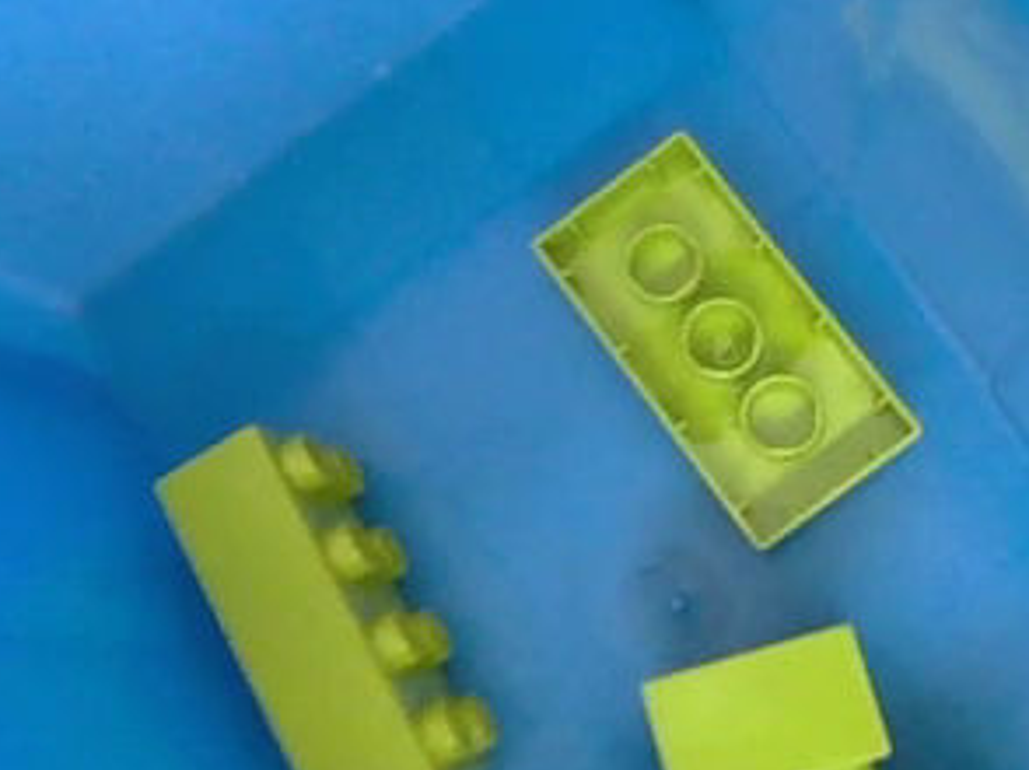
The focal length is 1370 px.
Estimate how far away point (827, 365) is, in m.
0.221
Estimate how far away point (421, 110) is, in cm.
24.9
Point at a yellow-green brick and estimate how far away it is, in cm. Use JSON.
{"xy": [362, 708], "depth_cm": 20.6}
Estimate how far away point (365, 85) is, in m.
0.250
